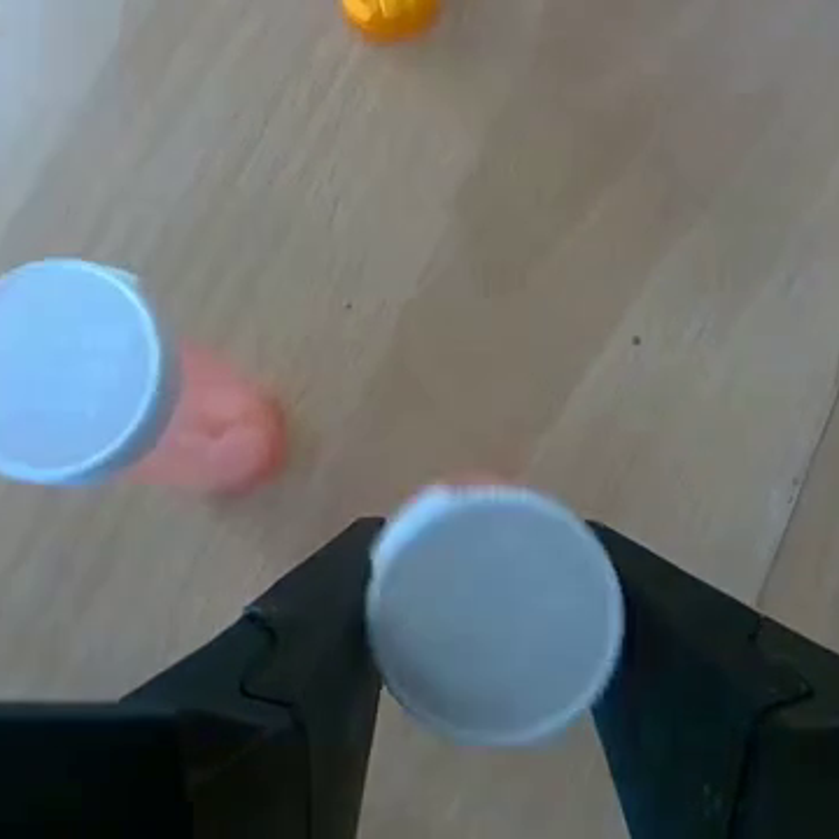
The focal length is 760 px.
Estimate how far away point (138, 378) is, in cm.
8.6
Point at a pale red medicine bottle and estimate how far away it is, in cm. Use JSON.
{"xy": [492, 611], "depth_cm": 7.8}
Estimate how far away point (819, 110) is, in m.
0.143
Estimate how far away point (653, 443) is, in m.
0.137
